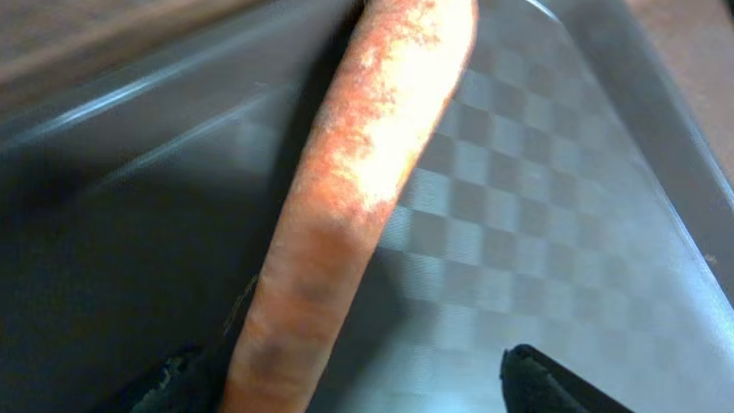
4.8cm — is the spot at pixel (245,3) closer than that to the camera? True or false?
false

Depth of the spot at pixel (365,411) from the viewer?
10.9cm

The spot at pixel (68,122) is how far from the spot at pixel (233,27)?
4.5cm

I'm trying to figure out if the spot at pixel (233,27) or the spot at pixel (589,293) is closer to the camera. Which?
the spot at pixel (233,27)

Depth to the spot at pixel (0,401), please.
8.1cm

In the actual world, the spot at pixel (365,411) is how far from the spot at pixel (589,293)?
8.6cm

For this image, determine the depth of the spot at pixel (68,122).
9.4cm

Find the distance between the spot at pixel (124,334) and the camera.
9.2cm

